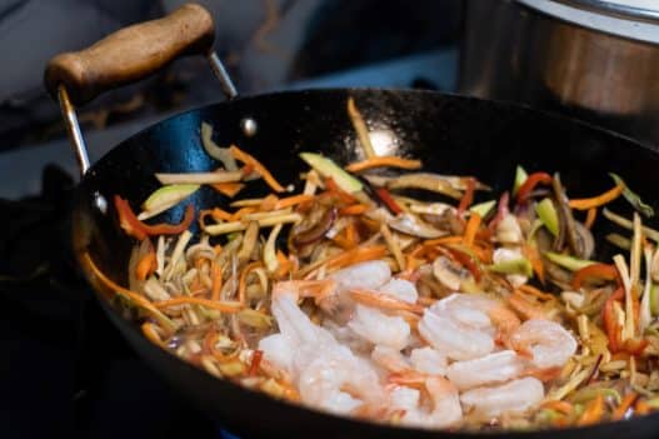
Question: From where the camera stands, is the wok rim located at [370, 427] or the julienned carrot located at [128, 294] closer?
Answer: the wok rim

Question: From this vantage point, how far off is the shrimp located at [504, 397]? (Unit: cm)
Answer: 70.2 cm

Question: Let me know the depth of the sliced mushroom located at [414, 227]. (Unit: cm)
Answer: 84.2 cm

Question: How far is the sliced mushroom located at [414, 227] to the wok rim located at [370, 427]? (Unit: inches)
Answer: 10.6 in

